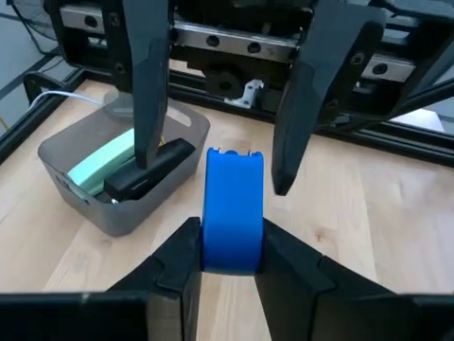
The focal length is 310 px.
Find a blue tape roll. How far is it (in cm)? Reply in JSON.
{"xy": [233, 211], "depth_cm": 8.9}
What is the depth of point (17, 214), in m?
0.388
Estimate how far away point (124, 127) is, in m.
0.507
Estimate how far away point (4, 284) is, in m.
0.330
